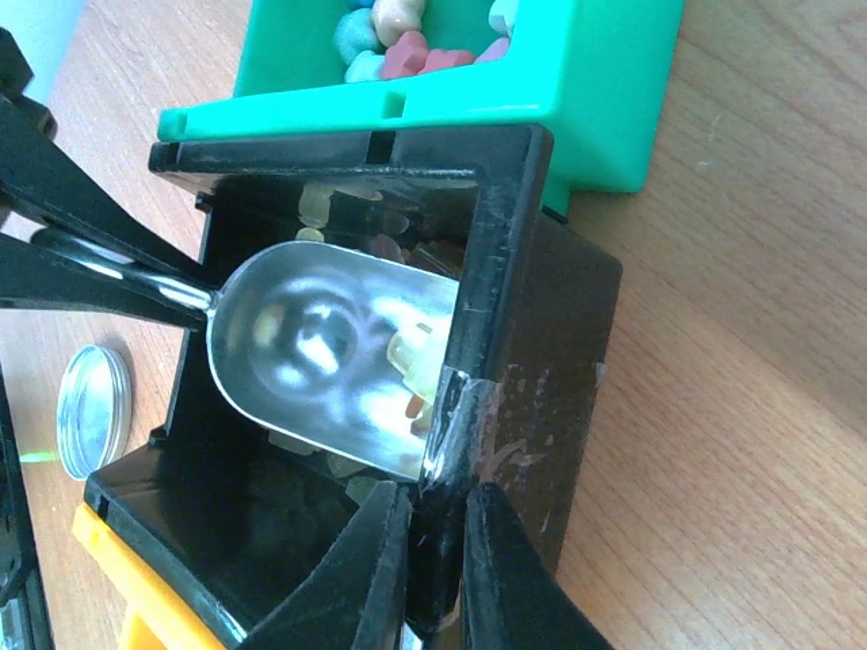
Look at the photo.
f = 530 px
Along the gripper's pointing direction, the scoop located at (327,352) lies ahead of the fingertips by 7.5 centimetres.
The sideways correction needed to align the end effector with the scoop located at (327,352) is 3.6 centimetres to the left.
